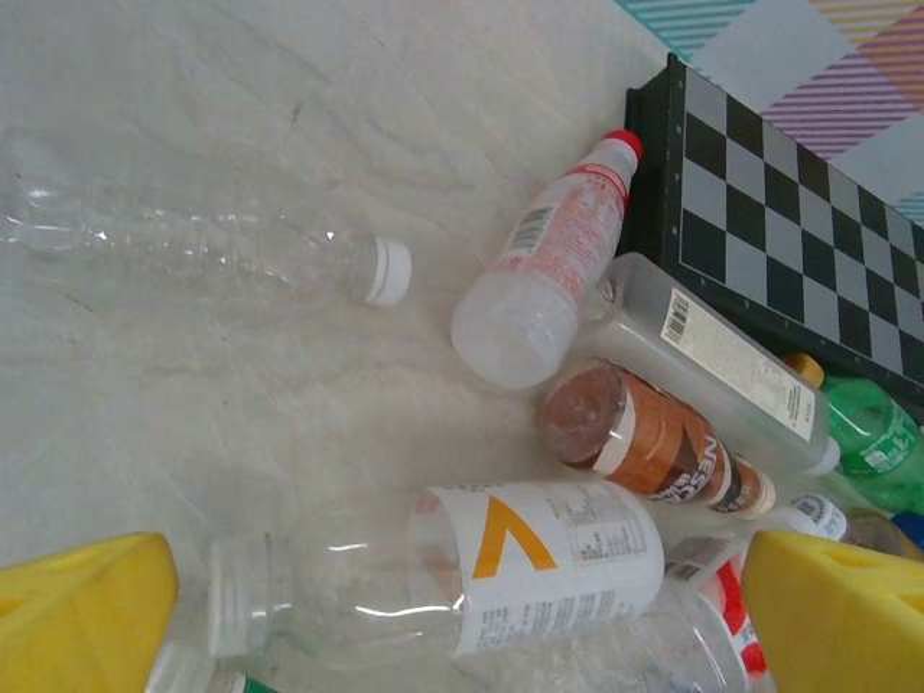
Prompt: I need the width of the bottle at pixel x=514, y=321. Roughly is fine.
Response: 0.05 m

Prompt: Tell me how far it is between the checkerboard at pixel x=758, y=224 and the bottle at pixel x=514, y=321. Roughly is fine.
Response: 0.24 m

